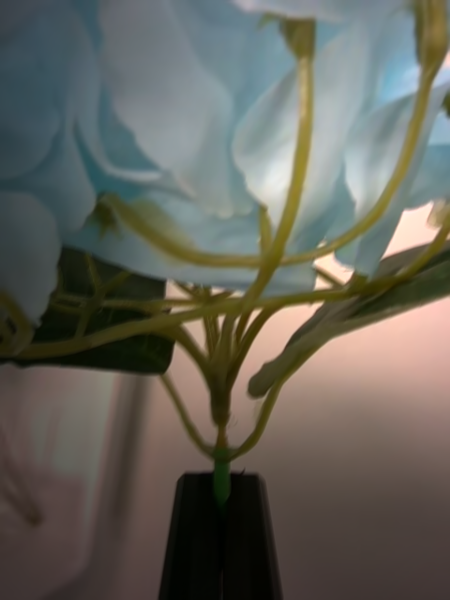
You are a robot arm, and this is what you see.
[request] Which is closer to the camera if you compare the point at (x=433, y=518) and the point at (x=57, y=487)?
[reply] point at (x=433, y=518)
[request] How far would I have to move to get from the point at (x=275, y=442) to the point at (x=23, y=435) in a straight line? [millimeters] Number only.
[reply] 240
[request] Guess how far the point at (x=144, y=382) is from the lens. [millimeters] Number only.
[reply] 345
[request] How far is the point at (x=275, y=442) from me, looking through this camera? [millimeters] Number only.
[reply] 312
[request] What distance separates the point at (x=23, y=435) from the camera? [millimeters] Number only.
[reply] 350
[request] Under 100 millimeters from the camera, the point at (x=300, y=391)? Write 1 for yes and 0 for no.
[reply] 0
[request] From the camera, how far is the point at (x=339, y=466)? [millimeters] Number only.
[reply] 298
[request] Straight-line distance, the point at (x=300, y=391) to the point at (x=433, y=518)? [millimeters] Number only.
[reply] 134
